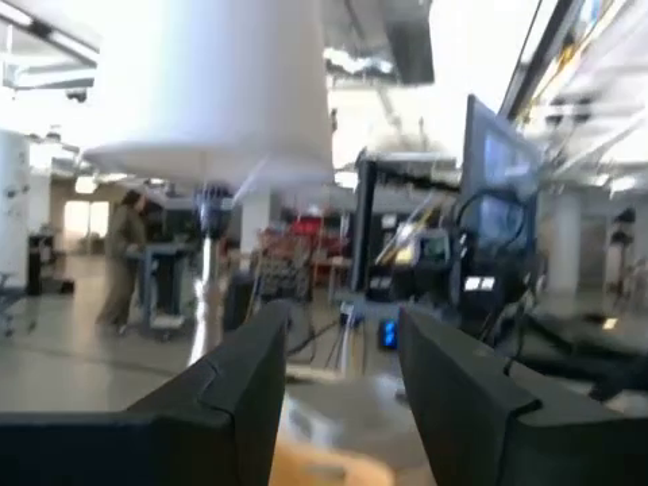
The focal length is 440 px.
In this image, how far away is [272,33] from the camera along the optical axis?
0.369 metres

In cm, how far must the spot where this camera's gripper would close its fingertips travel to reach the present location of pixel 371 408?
48.8

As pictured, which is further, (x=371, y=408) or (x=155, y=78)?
(x=371, y=408)

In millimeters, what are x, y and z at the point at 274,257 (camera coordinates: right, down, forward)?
(-394, 113, 3451)

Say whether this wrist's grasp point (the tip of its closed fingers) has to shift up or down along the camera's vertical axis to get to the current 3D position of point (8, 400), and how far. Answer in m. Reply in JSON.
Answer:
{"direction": "down", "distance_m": 0.884}

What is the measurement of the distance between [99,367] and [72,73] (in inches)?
102.86

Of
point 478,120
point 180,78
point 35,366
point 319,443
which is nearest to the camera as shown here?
point 180,78

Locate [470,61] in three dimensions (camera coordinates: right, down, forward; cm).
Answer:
(111.4, -138.6, 339.0)

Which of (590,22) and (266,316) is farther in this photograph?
(590,22)

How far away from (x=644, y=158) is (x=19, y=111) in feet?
17.864

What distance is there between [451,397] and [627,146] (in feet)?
14.562

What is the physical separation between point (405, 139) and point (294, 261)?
5.810ft

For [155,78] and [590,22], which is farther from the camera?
[590,22]

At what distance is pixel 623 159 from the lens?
12.168 ft

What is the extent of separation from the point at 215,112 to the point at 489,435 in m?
0.335

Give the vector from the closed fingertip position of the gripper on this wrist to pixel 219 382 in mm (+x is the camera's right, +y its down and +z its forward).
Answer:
(-21, 1, -44)

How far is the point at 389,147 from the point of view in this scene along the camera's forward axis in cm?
432.5

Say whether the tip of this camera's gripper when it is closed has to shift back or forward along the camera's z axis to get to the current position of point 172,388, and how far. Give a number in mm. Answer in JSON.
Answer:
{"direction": "back", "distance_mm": 46}

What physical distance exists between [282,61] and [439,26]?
313.9cm

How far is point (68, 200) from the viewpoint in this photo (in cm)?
432.1

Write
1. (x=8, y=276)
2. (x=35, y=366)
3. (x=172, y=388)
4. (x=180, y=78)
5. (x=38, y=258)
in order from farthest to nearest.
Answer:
(x=38, y=258)
(x=8, y=276)
(x=35, y=366)
(x=180, y=78)
(x=172, y=388)

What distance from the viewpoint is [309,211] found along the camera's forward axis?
376.8 cm

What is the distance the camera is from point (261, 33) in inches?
14.33

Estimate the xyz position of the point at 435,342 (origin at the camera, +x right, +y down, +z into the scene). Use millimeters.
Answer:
(21, 19, 84)

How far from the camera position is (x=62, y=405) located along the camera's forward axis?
2.362 metres

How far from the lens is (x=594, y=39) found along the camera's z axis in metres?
3.089

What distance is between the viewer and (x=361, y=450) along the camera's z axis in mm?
537
